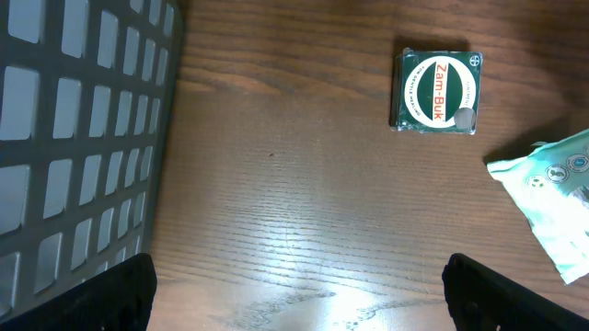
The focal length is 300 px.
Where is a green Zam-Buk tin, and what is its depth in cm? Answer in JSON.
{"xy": [436, 85], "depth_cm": 23.3}
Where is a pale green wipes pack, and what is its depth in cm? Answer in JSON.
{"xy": [545, 177], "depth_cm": 22.5}
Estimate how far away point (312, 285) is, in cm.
28.0
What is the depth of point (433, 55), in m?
0.23
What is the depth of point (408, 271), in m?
0.27
